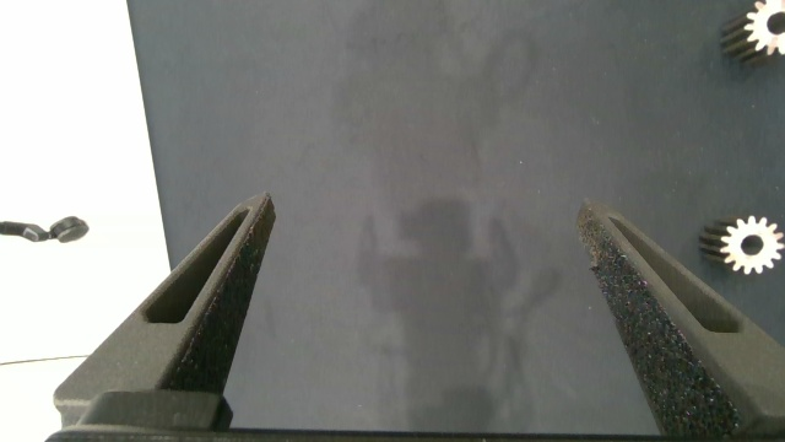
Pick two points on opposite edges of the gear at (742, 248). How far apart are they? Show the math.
Real size: about 4.0 cm
Endpoints: (740, 218), (745, 272)
Apparent size = sqrt((745 - 740)^2 + (272 - 218)^2) = 54 px
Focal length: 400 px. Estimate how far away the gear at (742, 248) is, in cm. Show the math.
Distance = focal length * real size / apparent size = 400 * 4.0 / 54 = 29.6 cm
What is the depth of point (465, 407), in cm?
34.7
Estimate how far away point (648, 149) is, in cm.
31.5
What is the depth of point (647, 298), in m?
0.09
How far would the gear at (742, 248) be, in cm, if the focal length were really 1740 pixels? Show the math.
Distance = focal length * real size / apparent size = 1740 * 4.0 / 54 = 128.9 cm
